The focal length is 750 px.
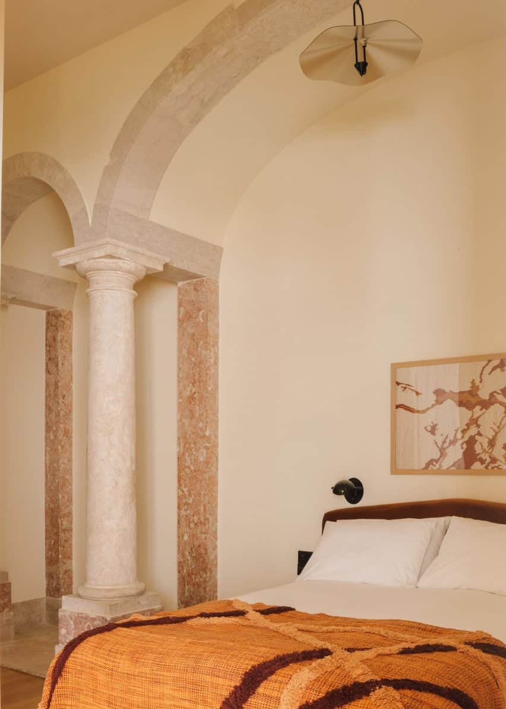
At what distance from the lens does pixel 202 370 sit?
529 centimetres

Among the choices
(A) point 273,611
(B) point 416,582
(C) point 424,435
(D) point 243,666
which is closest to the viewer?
(D) point 243,666

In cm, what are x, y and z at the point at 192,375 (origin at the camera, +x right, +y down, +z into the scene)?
(-43, 15, 531)

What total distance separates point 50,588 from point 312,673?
450 centimetres

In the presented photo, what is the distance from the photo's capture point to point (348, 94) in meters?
4.84

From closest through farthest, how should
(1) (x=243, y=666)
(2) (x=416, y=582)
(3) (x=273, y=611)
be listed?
1. (1) (x=243, y=666)
2. (3) (x=273, y=611)
3. (2) (x=416, y=582)

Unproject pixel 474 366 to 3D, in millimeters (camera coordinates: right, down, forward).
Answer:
(1244, 67, 4207)

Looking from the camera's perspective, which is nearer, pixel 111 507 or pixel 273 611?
pixel 273 611

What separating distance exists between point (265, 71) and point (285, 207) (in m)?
1.00

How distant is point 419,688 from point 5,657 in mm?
3820

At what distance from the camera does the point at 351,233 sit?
4836 millimetres

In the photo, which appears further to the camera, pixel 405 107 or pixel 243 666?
pixel 405 107

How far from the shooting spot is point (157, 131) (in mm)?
4598

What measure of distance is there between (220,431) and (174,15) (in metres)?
2.72

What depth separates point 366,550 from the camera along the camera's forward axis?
153 inches

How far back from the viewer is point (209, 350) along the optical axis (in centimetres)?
531

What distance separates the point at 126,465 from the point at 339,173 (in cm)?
235

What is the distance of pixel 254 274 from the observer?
527 centimetres

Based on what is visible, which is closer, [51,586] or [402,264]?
[402,264]

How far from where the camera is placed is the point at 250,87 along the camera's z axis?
457 cm

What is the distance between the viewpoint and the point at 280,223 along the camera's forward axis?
17.0 ft

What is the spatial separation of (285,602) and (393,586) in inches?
26.5

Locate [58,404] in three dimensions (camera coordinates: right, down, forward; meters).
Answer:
(-1.62, 0.41, 6.21)
